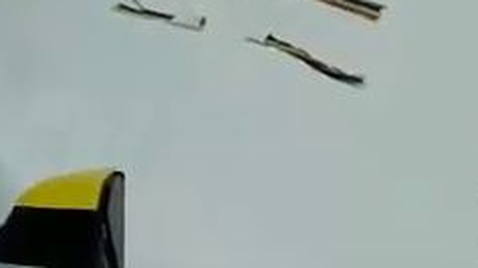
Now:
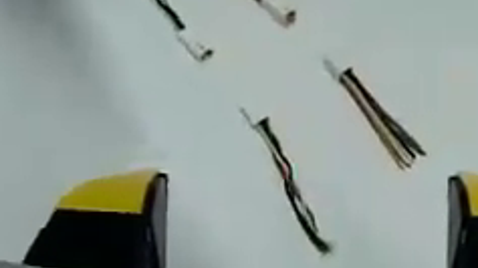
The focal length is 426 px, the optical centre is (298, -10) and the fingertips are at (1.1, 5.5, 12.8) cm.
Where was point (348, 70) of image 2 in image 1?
out of view
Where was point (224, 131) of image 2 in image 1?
[243, 55]
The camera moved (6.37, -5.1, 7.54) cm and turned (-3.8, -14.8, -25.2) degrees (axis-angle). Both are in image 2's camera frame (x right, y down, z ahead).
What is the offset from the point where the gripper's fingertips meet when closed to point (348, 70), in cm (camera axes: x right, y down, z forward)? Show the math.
Same point in image 1: out of view, so can't triangulate
Depth by eye: about 24.4 cm
Right of the camera = (x - centre x) * depth / focal length = (348 - 298) * 24.4 / 426 = 2.9 cm
Down from the camera = (y - centre y) * depth / focal length = (70 - (-10)) * 24.4 / 426 = 4.6 cm
From the fingertips = (right, down, depth) - fingertips = (2.9, 4.6, 24.4) - (1.1, 5.5, 12.8) = (1.8, -0.9, 11.6) cm
Would the fingertips close on that exact spot? no
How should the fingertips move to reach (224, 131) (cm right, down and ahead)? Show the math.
Same point in image 1: (243, 55)
Lens distortion: small
Without the rotation = (243, 55) rotated by (3.8, 14.8, 25.2) degrees = (334, 21)
Parallax in x = 334 - 224 = 110 px
Pixels from centre = 334 - 298 = 36 px
Depth = (focal length * move right - pixels from centre * move ahead) / parallax = (426 * 6.37 - 36 * 7.54) / 110 = (2713.62 - 271.44) / 110 = 2442.18 / 110 = 22.2 cm
Right of the camera: about -4.0 cm
Down from the camera: about 7.7 cm
From the fingertips = (right, down, depth) - fingertips = (-4.0, 7.7, 22.2) - (1.1, 5.5, 12.8) = (-5.1, 2.2, 9.4) cm
Would the fingertips close on that exact spot? no
